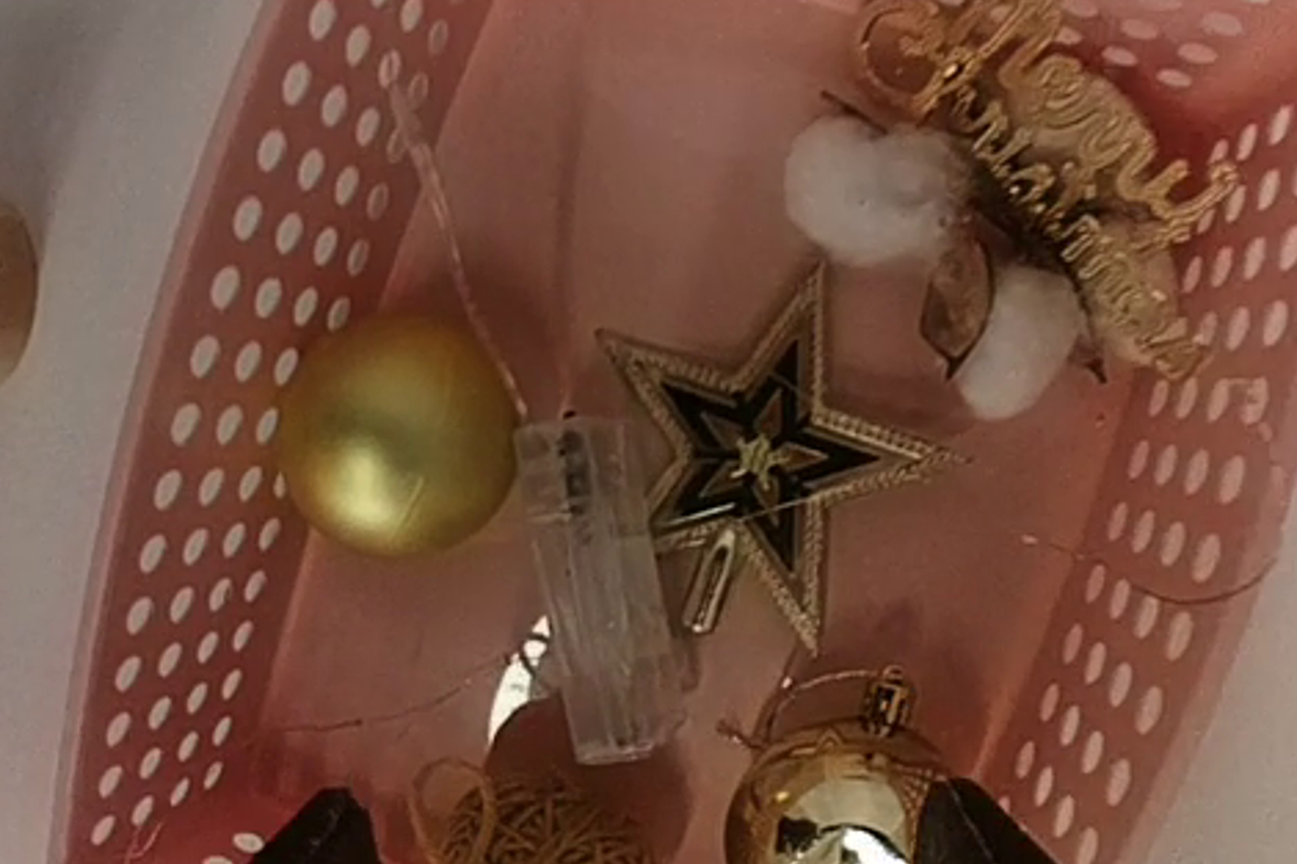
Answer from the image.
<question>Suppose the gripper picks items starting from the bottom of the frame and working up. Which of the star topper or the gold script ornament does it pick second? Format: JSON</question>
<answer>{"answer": "the gold script ornament"}</answer>
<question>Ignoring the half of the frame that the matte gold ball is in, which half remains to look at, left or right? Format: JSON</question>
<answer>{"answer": "right"}</answer>
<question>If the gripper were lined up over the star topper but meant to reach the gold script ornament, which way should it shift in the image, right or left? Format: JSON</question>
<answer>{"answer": "right"}</answer>
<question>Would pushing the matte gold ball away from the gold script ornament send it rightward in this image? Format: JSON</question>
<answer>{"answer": "no"}</answer>
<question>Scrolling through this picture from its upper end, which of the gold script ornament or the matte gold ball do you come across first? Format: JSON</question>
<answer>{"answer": "the gold script ornament"}</answer>
